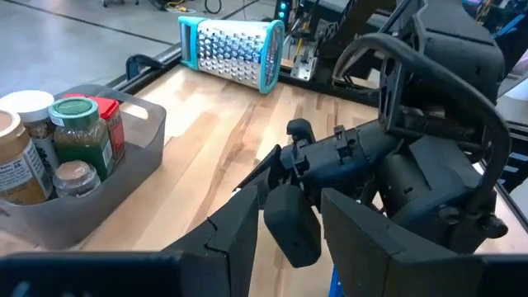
> Quick sanity check: is the grey bin located at (x=54, y=223) closer than 40 cm to the end effector tips? Return a boolean.
True
